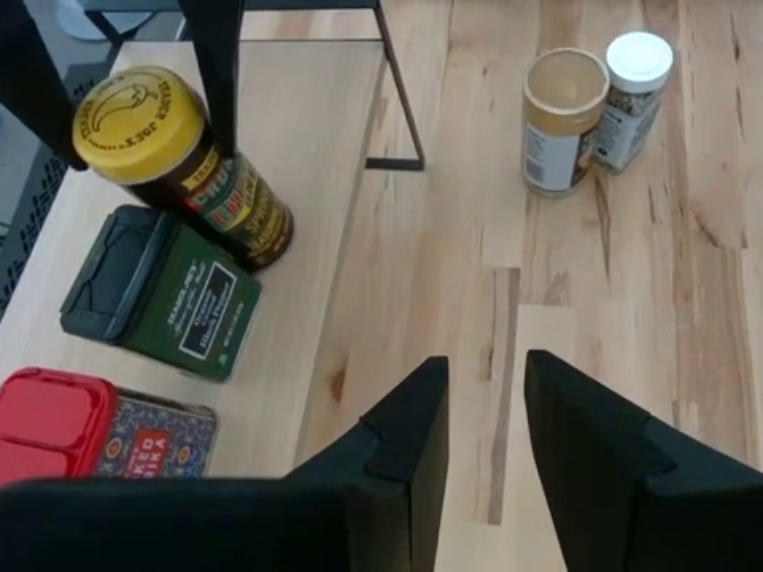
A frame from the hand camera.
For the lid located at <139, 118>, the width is 0.047 meters.
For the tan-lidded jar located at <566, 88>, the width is 0.052 meters.
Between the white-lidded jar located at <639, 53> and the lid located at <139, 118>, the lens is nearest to the lid.
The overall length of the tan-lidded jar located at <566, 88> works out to 0.114 meters.
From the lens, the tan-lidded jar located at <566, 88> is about 0.353 meters away.
